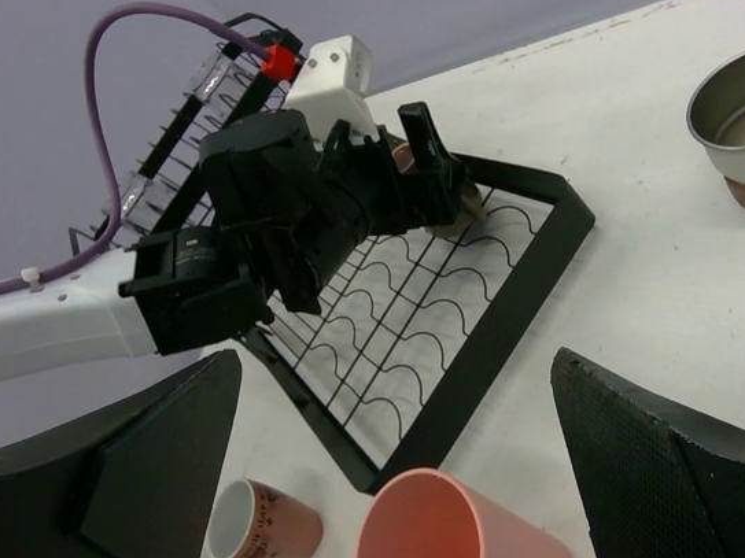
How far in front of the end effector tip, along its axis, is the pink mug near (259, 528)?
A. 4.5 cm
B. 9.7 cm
A.
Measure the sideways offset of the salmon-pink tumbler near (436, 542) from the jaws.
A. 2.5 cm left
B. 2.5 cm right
B.
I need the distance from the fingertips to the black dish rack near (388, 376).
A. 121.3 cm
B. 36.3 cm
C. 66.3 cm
B.
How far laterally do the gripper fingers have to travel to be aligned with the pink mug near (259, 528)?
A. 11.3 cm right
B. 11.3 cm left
B.
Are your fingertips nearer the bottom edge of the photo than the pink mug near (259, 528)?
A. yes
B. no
B.
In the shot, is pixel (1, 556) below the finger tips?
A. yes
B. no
A.
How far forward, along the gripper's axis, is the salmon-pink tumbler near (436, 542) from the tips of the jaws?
0.7 cm.
